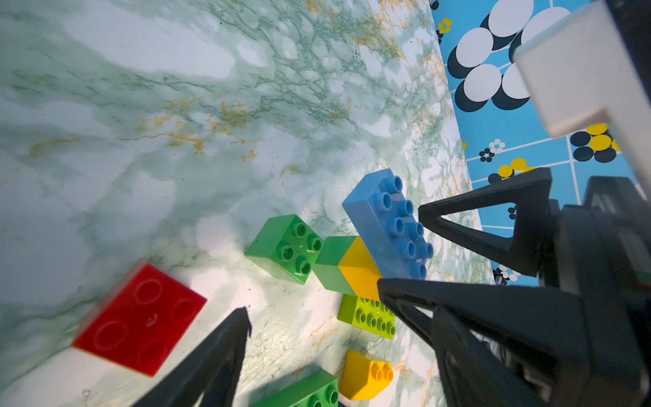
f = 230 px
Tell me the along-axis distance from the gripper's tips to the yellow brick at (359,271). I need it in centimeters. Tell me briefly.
About 5 cm.

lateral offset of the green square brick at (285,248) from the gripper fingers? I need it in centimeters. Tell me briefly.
Estimate: 3 cm to the left.

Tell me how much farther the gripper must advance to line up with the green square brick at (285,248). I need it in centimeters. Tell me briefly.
About 5 cm along the axis.

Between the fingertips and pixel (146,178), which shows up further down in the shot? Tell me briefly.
In the shot, the fingertips appear further down.

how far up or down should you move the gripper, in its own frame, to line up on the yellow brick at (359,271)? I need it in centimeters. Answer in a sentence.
The gripper should go 3 cm down.

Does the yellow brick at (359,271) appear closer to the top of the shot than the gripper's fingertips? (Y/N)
Y.

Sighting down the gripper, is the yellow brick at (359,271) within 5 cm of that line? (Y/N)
Y.

